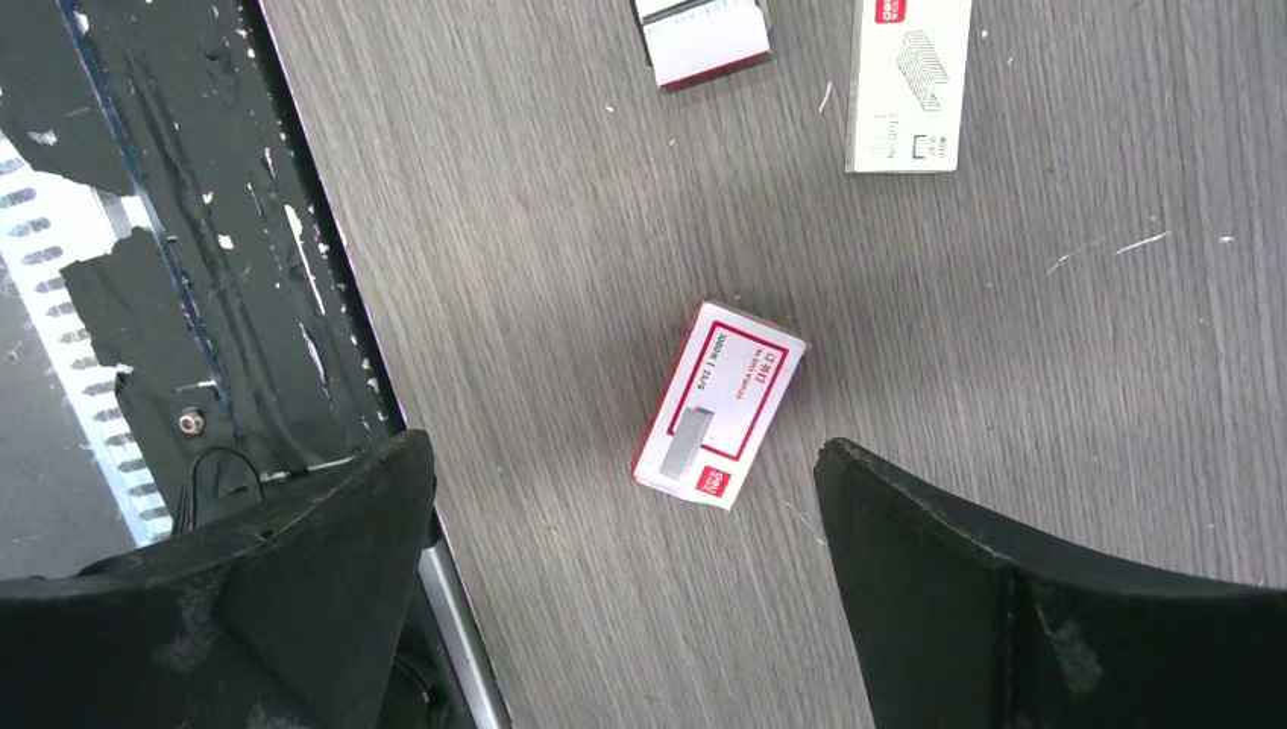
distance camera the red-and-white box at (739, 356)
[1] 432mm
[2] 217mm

2

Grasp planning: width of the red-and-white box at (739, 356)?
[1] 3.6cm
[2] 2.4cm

1

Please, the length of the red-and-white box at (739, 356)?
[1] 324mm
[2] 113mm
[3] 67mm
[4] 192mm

3

